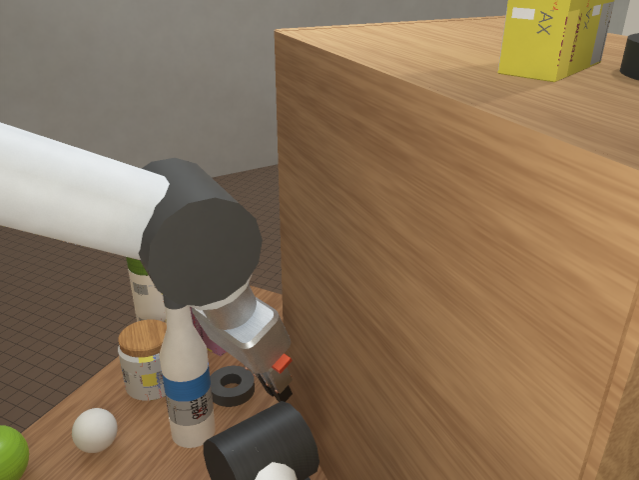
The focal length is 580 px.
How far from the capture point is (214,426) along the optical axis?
802mm

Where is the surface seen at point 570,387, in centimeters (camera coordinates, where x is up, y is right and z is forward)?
(-7.9, 13.5, 31.3)

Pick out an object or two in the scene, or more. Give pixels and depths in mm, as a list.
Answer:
- bottle (186, 378): 728 mm
- jar (142, 359): 823 mm
- ball (94, 430): 747 mm

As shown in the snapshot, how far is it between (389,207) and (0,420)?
1.645 m

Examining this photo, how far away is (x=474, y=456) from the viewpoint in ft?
1.354

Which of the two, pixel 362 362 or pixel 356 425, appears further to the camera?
pixel 356 425

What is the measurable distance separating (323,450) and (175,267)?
385 mm

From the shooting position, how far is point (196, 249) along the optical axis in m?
0.456

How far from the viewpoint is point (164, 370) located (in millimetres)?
732

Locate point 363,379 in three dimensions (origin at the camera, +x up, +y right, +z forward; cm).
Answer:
(-13.7, 4.4, 57.0)

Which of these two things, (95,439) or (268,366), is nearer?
(268,366)

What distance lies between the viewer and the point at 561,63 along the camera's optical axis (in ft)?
1.306

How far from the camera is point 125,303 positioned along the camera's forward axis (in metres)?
2.200

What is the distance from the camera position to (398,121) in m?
0.421

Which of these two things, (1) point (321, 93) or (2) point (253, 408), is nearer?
(1) point (321, 93)

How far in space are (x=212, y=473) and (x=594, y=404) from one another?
0.307 meters

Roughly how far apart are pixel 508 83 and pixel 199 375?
52.2 centimetres

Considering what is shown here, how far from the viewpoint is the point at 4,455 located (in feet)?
2.267
